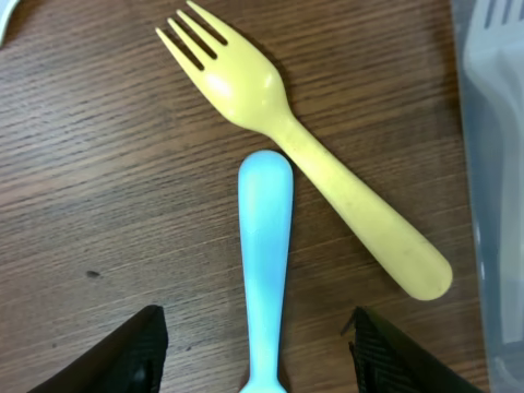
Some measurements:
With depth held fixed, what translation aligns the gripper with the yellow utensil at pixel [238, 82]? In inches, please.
left 0.3, up 2.0
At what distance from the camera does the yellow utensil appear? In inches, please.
5.3
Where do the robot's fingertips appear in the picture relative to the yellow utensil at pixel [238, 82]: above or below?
below
